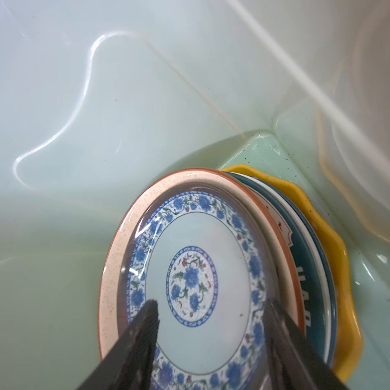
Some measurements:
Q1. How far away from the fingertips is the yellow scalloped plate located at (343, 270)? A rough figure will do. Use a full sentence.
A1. The separation between the fingertips and the yellow scalloped plate located at (343, 270) measures 10cm.

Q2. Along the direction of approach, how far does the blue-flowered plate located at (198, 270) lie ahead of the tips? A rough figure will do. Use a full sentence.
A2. Along the gripper's pointing direction, the blue-flowered plate located at (198, 270) lies ahead of the fingertips by 7cm.

